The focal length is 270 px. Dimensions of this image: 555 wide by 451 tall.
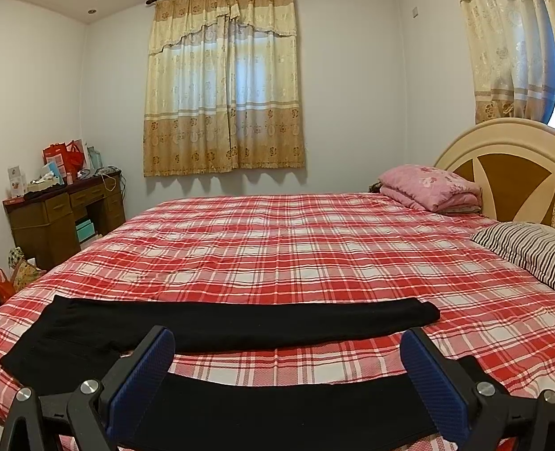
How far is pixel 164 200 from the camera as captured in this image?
253.9cm

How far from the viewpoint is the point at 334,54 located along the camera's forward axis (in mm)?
2121

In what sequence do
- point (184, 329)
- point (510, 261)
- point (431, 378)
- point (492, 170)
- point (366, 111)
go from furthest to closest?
1. point (366, 111)
2. point (492, 170)
3. point (510, 261)
4. point (184, 329)
5. point (431, 378)

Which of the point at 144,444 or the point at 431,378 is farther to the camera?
the point at 144,444

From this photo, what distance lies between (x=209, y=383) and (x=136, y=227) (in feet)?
3.151

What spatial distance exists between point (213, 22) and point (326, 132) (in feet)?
5.018

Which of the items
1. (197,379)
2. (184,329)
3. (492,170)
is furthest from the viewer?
(492,170)

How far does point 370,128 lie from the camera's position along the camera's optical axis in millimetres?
2296

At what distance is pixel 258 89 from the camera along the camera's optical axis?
7.242ft

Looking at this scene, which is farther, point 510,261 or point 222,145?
point 222,145

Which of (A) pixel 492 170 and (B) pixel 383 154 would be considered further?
(B) pixel 383 154

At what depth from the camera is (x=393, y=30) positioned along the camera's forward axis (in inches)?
78.37

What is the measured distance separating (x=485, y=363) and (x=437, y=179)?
1.168 metres

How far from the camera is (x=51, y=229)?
1475mm

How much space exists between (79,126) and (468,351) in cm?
339.6

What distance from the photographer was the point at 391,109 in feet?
7.323

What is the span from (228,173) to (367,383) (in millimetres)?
2329

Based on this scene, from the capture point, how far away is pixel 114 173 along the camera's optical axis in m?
2.303

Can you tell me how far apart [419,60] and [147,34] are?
2.586 meters

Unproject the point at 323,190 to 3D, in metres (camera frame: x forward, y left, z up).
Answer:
(2.471, -0.416, 0.323)

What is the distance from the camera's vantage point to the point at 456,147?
1.424 m

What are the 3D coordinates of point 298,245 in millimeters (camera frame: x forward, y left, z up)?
(852, -65, -62)

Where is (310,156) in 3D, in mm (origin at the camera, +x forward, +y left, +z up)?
(2399, -291, 617)
